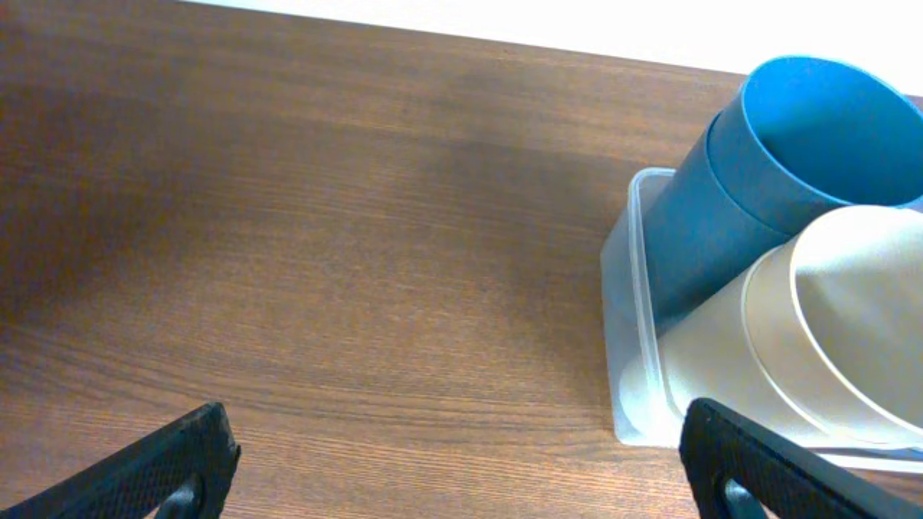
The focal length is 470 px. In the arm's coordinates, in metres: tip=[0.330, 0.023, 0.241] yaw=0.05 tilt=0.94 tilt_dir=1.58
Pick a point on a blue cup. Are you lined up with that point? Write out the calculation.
Blue cup: pixel (815, 142)
Where the gripper would land if it went straight down: (436, 481)
Gap right in the image ≈ 0.207 m
Gap up in the image ≈ 0.170 m
Image right, in the arm's axes = (cos(yaw), sin(yaw)) = (cos(0.05), sin(0.05)) = (0.999, 0.050)
Image up, in the arm's axes = (-sin(yaw), cos(yaw)) = (-0.050, 0.999)
Move = gap right × image right + gap up × image up = 0.207 × (0.999, 0.050) + 0.170 × (-0.050, 0.999) = (0.198, 0.180) m
Goal = tip + move = (0.330, 0.023) + (0.198, 0.180) = (0.528, 0.203) m
Length of the move = √(0.198² + 0.180²) = 0.268 m
Lined up (within 0.02 m)? 0.268 ≥ 0.02, so no
